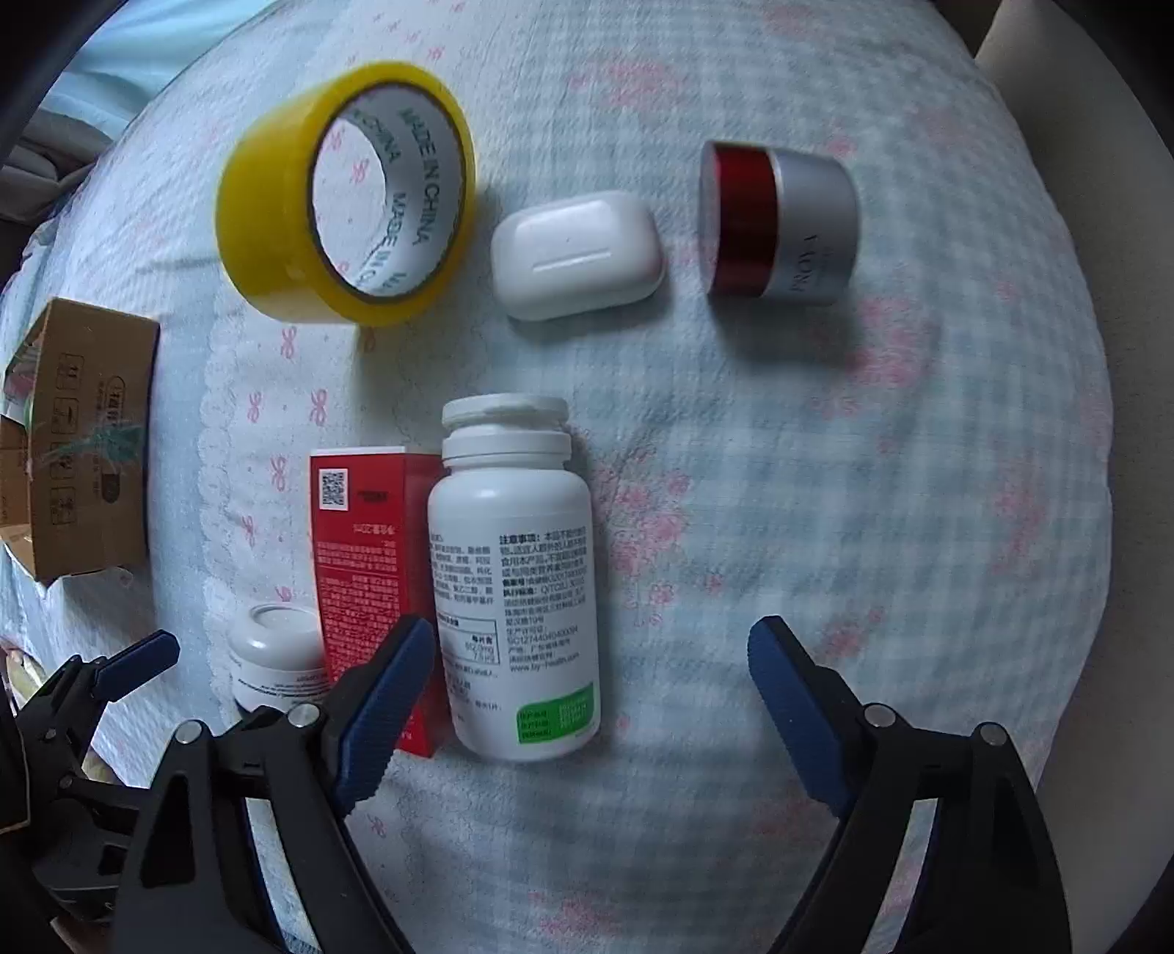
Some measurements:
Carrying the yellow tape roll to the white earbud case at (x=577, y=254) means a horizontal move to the right in the frame.
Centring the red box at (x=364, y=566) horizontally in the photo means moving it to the right.
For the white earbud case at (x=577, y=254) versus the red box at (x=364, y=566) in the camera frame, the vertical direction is up.
